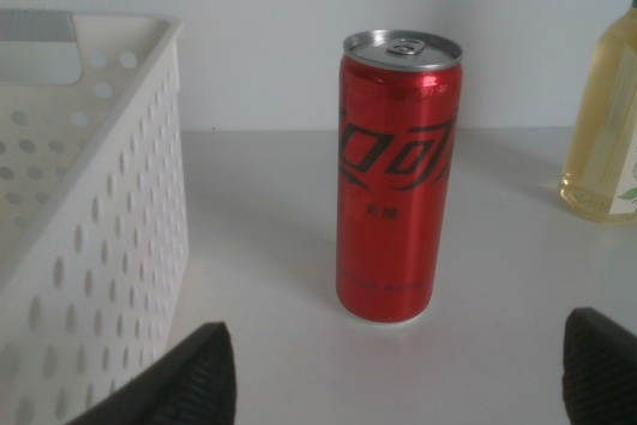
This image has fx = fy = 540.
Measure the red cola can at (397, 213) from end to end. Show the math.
Real size ~ 15.4 cm
Edges: (395, 321), (401, 30)
Apparent size = sqrt((401 - 395)**2 + (321 - 30)**2) = 291 px
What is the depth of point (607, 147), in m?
0.398
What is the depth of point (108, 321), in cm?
18.4
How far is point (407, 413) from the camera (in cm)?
26.1
